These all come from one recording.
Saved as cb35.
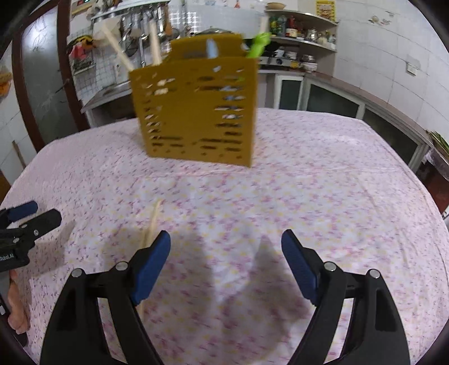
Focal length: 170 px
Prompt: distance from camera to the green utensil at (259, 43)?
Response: 0.16m

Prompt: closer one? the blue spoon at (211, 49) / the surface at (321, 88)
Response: the blue spoon at (211, 49)

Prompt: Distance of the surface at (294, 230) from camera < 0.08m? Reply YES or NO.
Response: NO

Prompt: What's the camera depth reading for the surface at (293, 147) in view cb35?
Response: 0.24m

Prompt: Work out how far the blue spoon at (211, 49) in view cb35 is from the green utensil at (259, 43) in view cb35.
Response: 0.06m

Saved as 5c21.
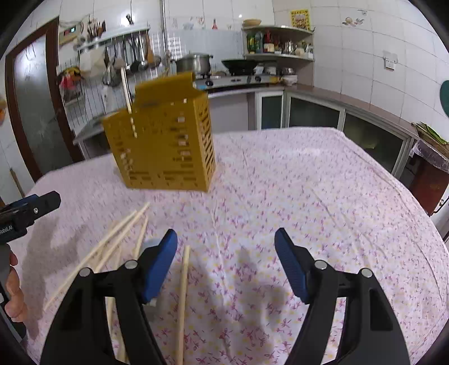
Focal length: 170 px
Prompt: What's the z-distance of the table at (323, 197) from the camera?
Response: 0.21m

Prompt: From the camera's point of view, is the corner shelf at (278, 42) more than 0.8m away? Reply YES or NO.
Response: YES

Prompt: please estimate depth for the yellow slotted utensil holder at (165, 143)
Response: 0.21m

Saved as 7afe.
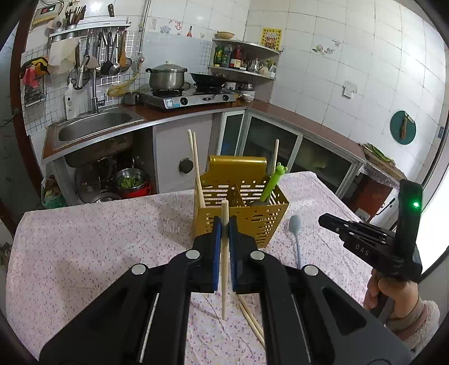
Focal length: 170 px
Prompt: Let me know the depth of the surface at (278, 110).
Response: 1.58m

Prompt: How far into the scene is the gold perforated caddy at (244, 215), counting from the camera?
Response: 0.27m

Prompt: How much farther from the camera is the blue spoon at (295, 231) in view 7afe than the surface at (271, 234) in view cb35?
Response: 0.24m

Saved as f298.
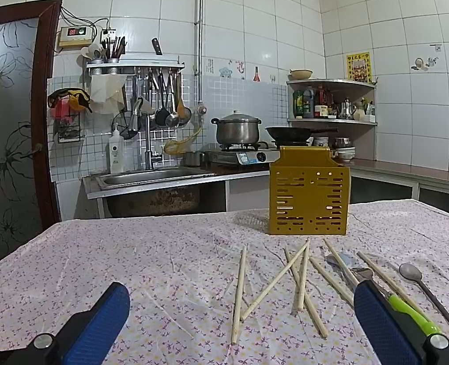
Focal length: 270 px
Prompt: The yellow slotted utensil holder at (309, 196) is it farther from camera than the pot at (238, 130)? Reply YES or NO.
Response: NO

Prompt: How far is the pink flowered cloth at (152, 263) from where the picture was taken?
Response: 0.39m

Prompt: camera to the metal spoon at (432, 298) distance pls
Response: 0.23m

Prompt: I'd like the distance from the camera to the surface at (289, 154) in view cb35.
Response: 0.23m

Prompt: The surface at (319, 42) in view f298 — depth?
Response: 2.27m

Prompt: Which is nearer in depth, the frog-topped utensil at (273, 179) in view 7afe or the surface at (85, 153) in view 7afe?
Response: the frog-topped utensil at (273, 179) in view 7afe

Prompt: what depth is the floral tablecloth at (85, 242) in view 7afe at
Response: 0.26m

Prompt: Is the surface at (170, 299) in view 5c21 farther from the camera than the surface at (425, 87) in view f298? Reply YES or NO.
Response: NO

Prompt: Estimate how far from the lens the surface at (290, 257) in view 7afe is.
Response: 0.33m

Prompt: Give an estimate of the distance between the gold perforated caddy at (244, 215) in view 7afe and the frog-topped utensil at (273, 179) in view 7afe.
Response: 0.10m

